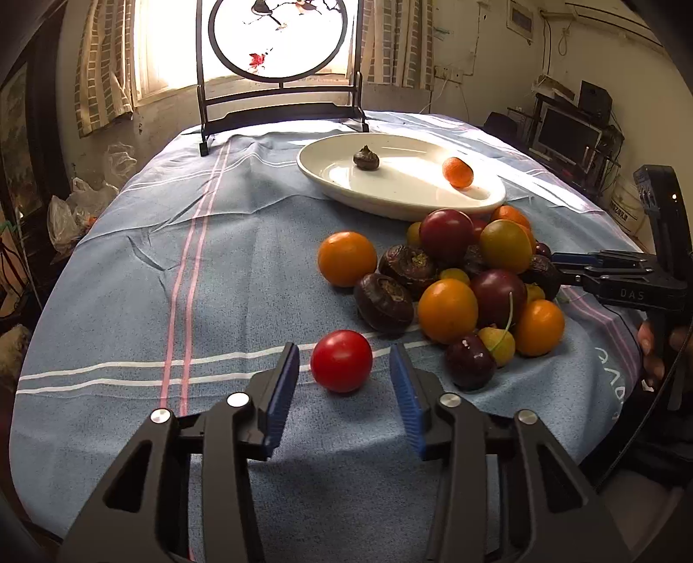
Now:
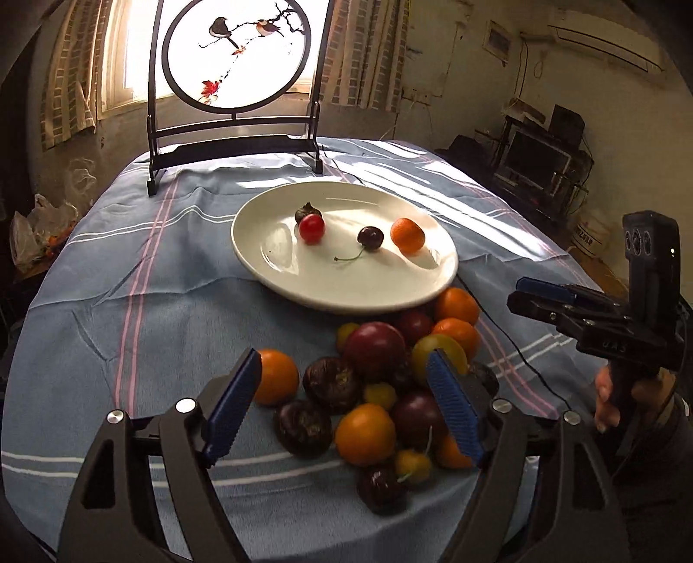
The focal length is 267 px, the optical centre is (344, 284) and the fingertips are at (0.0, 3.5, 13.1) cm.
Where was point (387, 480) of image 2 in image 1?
[477, 346]
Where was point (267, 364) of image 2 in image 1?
[344, 242]
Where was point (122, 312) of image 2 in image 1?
[184, 232]
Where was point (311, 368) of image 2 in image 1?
[387, 251]
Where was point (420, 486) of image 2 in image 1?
[504, 369]
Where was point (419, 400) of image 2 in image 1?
[494, 277]
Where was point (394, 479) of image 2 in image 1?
[484, 347]
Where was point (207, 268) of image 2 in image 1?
[273, 193]
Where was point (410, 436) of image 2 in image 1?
[491, 312]
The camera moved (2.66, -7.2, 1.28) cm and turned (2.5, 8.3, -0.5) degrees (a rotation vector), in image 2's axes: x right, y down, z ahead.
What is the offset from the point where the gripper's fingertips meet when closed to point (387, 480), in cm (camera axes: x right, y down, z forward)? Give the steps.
In image 1: (477, 346)
Lens distortion: too large to triangulate
Estimated depth ≈ 11.9 cm
Right of the camera ≈ 2.4 cm
Down from the camera ≈ 11.0 cm
From the fingertips = (right, down, depth) - fingertips = (2.4, 11.0, 11.9) - (0.0, 3.5, 13.1) = (2.4, 7.5, -1.2) cm
Would the fingertips close on that exact spot? no
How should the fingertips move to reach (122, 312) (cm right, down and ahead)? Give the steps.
In image 1: (184, 232)
Lens distortion: too large to triangulate
Estimated depth ≈ 19.3 cm
Right of the camera ≈ -21.6 cm
Down from the camera ≈ 2.7 cm
From the fingertips = (right, down, depth) - fingertips = (-21.6, 2.7, 19.3) - (0.0, 3.5, 13.1) = (-21.6, -0.8, 6.2) cm
Would the fingertips close on that exact spot? no
